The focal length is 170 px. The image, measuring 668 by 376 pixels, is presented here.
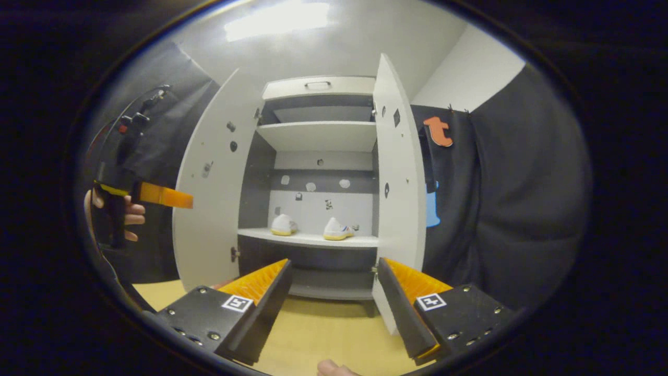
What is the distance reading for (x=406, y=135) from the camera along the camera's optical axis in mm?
257

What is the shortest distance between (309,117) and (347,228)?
0.62 metres

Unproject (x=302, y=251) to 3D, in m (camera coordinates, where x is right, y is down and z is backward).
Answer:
(-0.139, 0.295, -0.676)

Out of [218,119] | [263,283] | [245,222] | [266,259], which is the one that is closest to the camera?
[263,283]

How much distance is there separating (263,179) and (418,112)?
45.82 inches

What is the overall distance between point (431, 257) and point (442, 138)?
2.866 ft

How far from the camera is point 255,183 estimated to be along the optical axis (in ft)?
2.08

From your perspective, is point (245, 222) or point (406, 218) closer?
point (406, 218)

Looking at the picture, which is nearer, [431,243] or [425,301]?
[425,301]

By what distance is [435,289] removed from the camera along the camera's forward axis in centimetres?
7.6

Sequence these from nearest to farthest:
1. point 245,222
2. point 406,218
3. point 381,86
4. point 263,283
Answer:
1. point 263,283
2. point 406,218
3. point 381,86
4. point 245,222

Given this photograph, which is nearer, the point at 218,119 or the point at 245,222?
the point at 218,119

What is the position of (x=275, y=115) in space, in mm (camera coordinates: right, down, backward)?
(-300, -436, -723)

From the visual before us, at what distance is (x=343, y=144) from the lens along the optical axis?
0.73 meters

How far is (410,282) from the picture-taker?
0.10 meters

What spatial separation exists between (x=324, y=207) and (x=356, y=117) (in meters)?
0.52

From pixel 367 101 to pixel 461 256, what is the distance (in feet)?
3.81

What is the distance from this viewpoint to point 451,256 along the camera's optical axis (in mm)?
795

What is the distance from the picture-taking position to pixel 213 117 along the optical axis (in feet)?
1.06

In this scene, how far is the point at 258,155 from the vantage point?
636 millimetres

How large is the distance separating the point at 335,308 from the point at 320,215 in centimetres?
46.2

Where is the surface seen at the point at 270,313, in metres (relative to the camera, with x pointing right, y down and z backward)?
(-0.041, 0.087, -0.073)

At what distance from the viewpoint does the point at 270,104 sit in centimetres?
62.4
